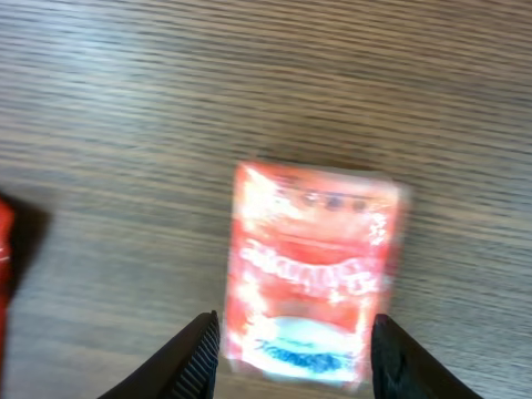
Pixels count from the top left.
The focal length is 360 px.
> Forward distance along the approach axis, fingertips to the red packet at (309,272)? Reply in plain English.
Along where the gripper points, the separation between its tips and the red packet at (309,272) is 18 millimetres.
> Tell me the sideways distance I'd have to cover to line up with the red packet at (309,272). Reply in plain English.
The side-to-side move that centers the gripper on the red packet at (309,272) is 5 millimetres to the right.
